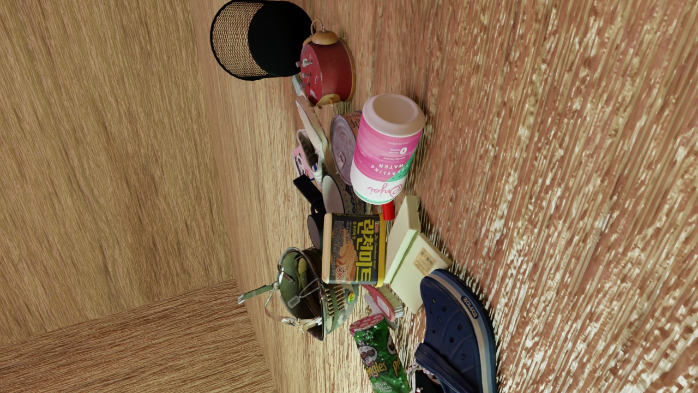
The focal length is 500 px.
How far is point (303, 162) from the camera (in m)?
1.200
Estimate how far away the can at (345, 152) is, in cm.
91.1
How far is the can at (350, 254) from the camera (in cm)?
90.1
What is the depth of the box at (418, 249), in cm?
81.5
